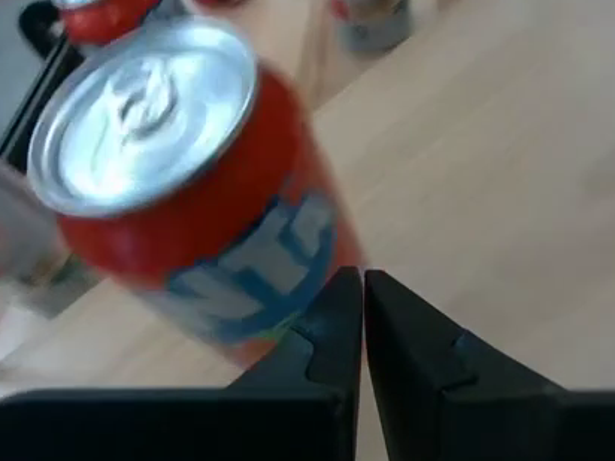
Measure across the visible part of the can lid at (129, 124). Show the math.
Real size ~ 5.6 cm
Edge pixels: (33, 189), (248, 46)
Apparent size = sqrt((248 - 33)**2 + (189 - 46)**2) = 258 px
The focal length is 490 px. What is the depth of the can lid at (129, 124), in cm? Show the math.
Depth = focal length * real size / apparent size = 490 * 5.6 / 258 = 10.6 cm
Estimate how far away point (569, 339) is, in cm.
17.0
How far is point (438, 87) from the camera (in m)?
0.250
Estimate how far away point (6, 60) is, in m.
2.193
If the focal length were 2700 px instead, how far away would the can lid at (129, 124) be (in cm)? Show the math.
Depth = focal length * real size / apparent size = 2700 * 5.6 / 258 = 58.6 cm
